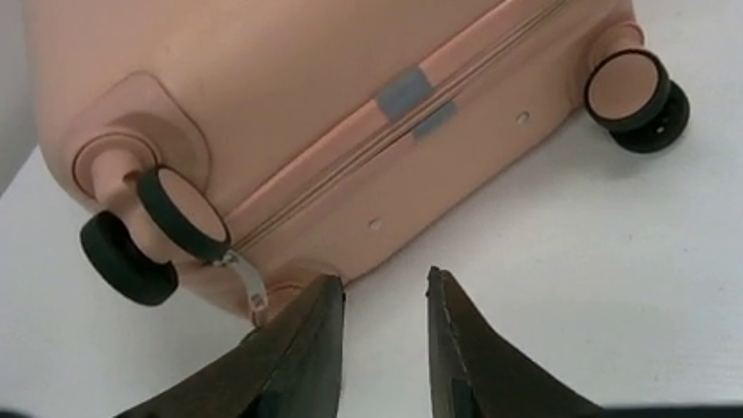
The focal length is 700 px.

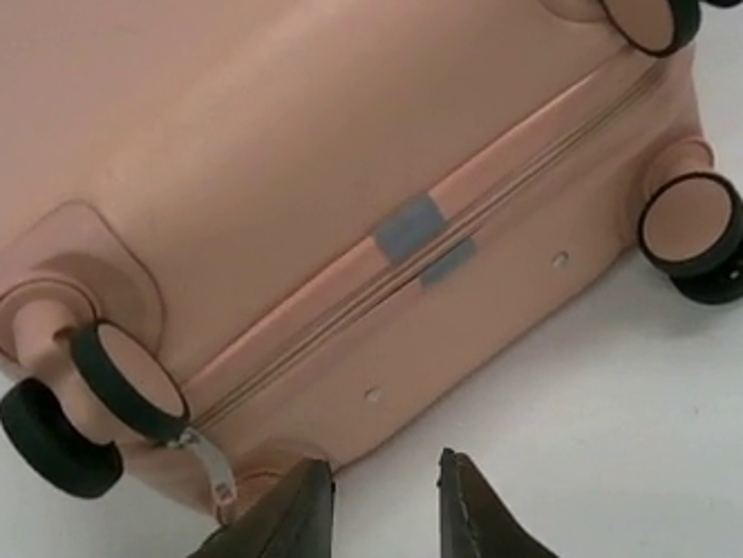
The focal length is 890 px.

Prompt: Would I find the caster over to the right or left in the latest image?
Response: left

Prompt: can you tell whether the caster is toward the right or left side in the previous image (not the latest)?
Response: left

